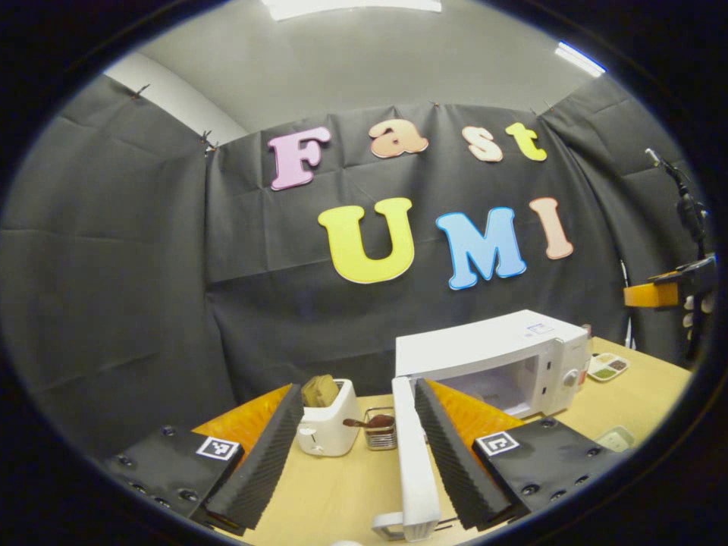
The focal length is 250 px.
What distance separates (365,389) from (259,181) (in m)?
1.046

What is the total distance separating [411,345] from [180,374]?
72.4 cm

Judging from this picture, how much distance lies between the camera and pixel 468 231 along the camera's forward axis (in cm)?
86.9

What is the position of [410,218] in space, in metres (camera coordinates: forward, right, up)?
(0.895, 0.180, 0.236)

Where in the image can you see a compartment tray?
[608,366]

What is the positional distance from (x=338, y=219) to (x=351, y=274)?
24.0 cm

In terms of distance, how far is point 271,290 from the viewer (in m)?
0.819

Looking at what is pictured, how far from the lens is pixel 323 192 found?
36.19 inches

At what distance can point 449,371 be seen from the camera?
0.405m

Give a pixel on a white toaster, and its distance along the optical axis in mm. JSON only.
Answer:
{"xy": [327, 420], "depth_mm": 430}

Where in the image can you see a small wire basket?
(381,432)

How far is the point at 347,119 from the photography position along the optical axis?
0.989 meters

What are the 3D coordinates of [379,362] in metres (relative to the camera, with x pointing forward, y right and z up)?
(0.788, 0.057, -0.353)

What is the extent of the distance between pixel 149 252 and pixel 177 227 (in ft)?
0.576

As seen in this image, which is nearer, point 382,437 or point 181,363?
point 382,437

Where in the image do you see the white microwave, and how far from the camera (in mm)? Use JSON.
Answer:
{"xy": [506, 353], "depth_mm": 395}

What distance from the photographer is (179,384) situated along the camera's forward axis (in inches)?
20.47

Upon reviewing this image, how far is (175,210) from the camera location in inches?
26.62

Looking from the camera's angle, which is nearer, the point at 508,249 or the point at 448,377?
the point at 448,377

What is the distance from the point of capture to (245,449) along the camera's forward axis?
0.063 metres

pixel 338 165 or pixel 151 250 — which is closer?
pixel 151 250
